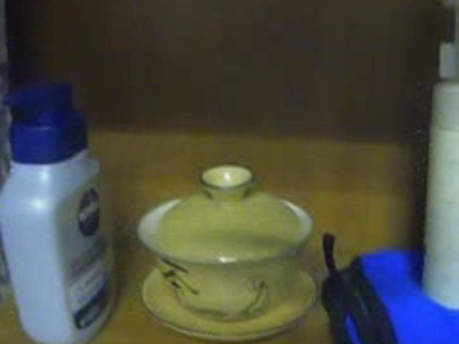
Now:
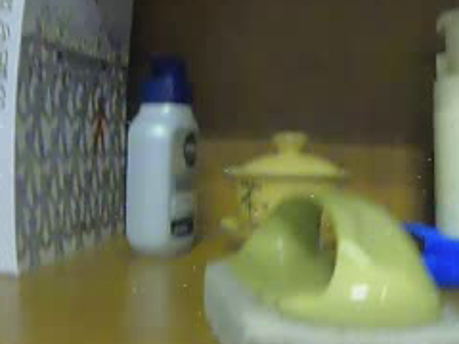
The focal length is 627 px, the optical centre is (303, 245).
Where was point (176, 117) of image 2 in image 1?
[62, 180]
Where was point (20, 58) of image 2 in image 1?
out of view
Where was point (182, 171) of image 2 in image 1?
[79, 247]
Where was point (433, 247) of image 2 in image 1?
out of view
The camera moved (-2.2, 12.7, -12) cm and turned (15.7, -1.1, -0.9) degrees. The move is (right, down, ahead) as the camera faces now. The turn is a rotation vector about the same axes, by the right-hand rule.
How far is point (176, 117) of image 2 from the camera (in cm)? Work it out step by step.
Same point in image 1: (62, 180)
Lens distortion: too large to triangulate
Depth ≈ 36.8 cm
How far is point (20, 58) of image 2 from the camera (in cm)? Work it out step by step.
Same point in image 1: out of view, so can't triangulate
Depth ≈ 29.0 cm
